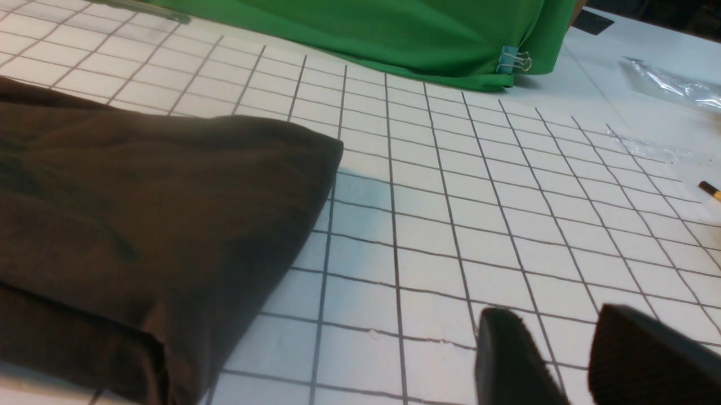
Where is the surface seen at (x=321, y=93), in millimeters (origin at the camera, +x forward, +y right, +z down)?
(530, -51, -123)

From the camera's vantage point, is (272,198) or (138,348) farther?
(272,198)

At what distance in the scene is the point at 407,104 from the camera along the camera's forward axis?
0.56m

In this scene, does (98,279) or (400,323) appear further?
(400,323)

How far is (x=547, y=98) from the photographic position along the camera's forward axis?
666 mm

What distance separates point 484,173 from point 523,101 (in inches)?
8.49

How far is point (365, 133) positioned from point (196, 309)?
29.3cm

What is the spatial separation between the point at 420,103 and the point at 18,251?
42.4 centimetres

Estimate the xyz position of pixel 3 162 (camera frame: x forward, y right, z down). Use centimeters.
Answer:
(27.1, -19.5, -2.6)

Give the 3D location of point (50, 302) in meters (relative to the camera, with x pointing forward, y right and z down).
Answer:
(0.213, -0.133, 0.038)

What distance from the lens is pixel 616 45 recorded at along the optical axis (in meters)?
0.98

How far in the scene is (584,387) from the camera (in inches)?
11.48

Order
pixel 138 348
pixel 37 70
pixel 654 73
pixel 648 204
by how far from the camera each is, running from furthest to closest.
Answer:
1. pixel 654 73
2. pixel 648 204
3. pixel 37 70
4. pixel 138 348

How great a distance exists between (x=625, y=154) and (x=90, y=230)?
53.9 cm

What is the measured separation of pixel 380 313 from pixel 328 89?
307 mm

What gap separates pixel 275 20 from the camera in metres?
0.61

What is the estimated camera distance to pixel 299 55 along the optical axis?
0.59 meters

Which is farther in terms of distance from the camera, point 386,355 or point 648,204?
point 648,204

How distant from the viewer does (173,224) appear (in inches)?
10.50

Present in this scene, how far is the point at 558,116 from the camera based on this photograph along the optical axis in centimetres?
62.6

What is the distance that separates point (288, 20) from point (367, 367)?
468 mm

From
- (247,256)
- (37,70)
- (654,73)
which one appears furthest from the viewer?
(654,73)

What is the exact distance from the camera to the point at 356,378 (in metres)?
0.27
